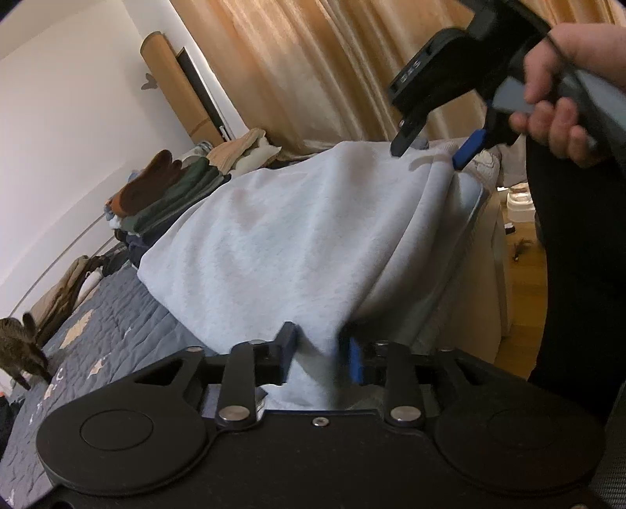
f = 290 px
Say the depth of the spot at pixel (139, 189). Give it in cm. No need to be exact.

The camera is 55cm from the spot at pixel (139, 189).

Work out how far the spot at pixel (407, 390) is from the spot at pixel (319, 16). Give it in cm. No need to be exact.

About 122cm.

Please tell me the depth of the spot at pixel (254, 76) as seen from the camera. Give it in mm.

The spot at pixel (254, 76) sits about 1220mm away.

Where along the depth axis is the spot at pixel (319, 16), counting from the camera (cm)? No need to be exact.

Its depth is about 83cm.

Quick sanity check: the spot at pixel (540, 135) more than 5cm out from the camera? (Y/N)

Y

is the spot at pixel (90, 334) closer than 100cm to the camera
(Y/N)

Y

